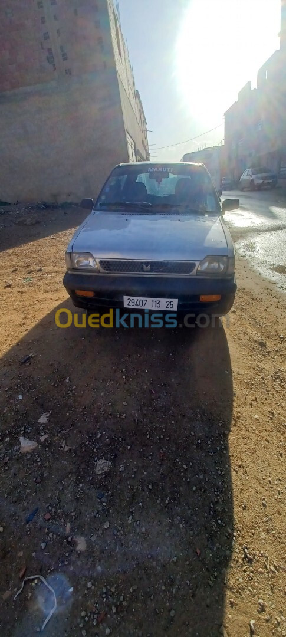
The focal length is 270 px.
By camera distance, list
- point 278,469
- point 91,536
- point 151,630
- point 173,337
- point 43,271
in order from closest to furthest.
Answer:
point 151,630 < point 91,536 < point 278,469 < point 173,337 < point 43,271

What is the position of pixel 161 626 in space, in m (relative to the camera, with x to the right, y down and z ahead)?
(0.07, 1.24, 1.10)

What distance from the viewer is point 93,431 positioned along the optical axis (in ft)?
6.13

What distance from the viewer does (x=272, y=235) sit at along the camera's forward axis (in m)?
6.88

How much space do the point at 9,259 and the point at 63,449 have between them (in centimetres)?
503

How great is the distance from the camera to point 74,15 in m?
9.53

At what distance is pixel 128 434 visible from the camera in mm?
1854

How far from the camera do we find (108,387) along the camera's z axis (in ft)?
7.28

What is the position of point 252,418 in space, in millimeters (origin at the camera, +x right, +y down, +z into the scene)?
(798, 731, 2006)

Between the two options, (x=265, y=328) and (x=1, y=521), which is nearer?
(x=1, y=521)

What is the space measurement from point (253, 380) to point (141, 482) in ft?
4.16

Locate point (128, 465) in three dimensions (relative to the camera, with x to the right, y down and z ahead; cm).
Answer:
(-9, 90, 167)

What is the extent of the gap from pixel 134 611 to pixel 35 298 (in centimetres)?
335

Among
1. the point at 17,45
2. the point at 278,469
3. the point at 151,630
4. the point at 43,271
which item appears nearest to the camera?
the point at 151,630

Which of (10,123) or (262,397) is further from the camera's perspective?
(10,123)

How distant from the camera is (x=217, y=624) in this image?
3.65 ft

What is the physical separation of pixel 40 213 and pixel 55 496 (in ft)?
34.2

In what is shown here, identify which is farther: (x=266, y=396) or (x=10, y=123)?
(x=10, y=123)

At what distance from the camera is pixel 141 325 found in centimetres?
283

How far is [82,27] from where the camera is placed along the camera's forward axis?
9.58 meters

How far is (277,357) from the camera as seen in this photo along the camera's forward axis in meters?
2.58

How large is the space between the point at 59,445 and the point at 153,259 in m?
1.53

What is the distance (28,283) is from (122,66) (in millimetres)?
13391
